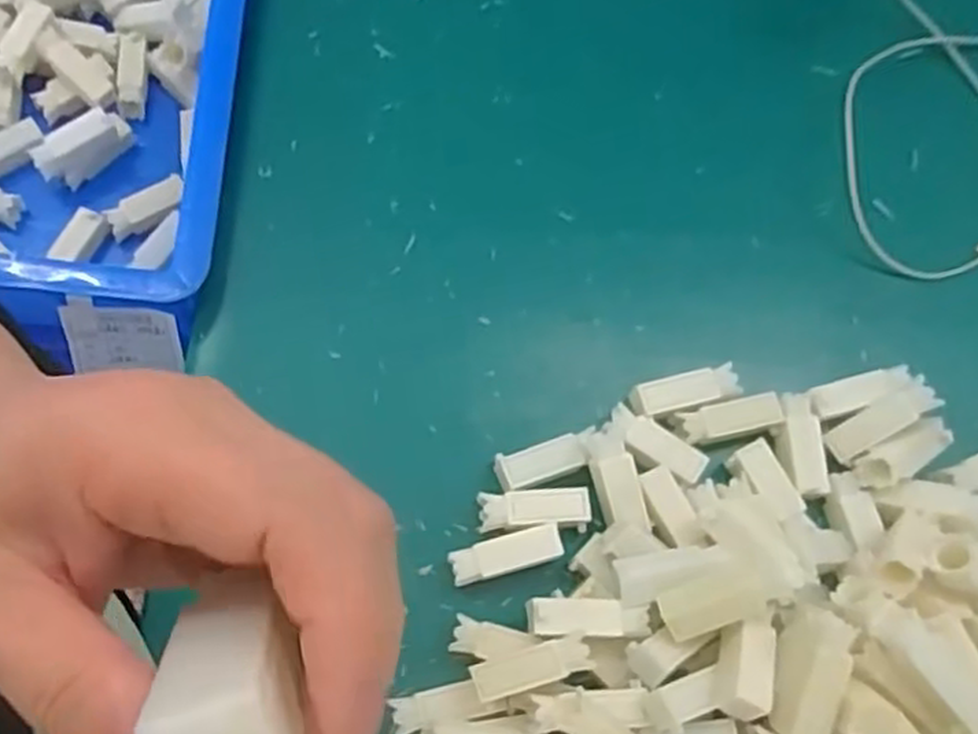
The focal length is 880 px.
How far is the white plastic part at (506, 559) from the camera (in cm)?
49.4
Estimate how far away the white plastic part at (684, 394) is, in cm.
52.7
